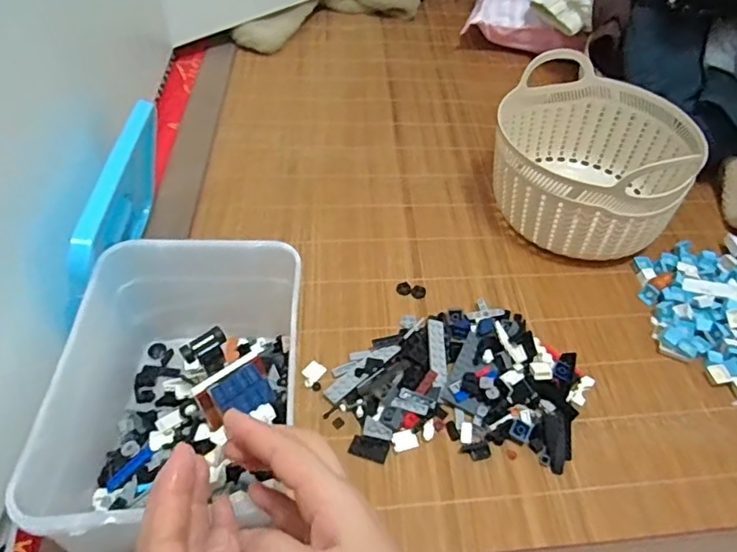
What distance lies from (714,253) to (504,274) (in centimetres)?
25.1

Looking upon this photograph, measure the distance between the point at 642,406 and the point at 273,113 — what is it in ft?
2.003

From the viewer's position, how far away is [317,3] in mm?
1030

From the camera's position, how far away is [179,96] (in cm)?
83.6

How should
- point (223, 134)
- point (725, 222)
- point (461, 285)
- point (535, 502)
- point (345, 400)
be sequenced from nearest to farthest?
1. point (535, 502)
2. point (345, 400)
3. point (461, 285)
4. point (725, 222)
5. point (223, 134)

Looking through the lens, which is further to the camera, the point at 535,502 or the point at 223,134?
the point at 223,134

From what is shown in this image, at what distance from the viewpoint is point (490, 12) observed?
3.017 ft

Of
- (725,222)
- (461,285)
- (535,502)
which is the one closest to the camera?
(535,502)

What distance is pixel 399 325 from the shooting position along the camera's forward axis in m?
0.567

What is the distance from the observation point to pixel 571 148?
730 millimetres

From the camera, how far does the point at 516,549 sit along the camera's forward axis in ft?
1.414

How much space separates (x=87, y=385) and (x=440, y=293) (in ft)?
1.055

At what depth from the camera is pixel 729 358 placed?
20.64 inches

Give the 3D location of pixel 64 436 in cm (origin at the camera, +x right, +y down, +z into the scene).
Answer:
(-19.8, 10.5, 41.0)

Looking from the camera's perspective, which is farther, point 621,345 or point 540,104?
point 540,104

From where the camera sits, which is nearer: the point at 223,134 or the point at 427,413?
the point at 427,413

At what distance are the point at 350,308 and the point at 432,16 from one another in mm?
706

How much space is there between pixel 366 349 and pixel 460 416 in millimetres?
108

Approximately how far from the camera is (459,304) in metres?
0.586

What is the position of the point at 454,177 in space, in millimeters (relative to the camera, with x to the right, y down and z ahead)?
(115, -130, 726)

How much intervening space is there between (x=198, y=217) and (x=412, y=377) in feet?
1.063

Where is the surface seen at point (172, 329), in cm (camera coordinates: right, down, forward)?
(-17.3, 4.7, 54.0)

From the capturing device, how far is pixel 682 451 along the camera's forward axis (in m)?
0.477
